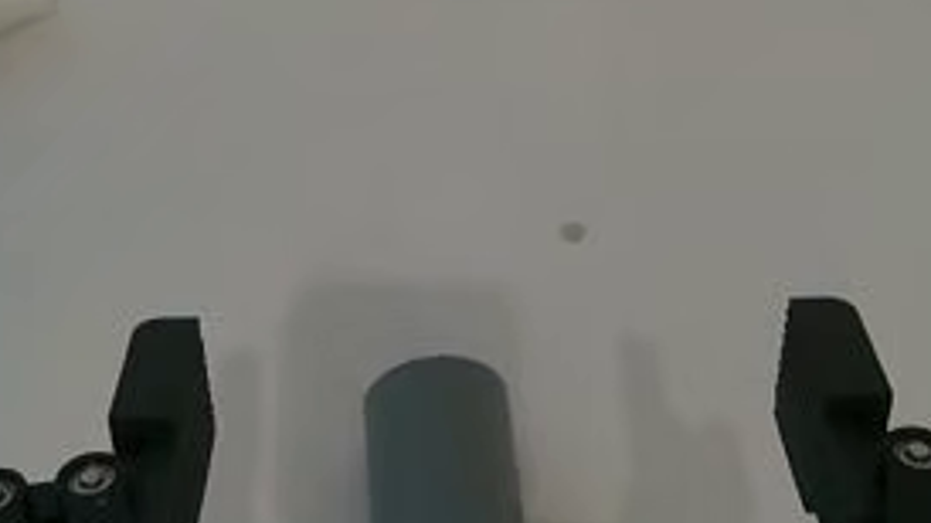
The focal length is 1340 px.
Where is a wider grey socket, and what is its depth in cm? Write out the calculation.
Position in the image: (446, 460)
Opposite edges: (367, 497), (520, 487)
Apparent size = √((520 − 367)² + (497 − 487)²) = 153 px
Real size ≈ 2.5 cm
Depth = focal length × real size ÷ apparent size = 1340 × 2.5 ÷ 153 = 21.9 cm
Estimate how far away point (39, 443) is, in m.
0.26
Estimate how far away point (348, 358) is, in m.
0.27
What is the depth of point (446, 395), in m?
0.22
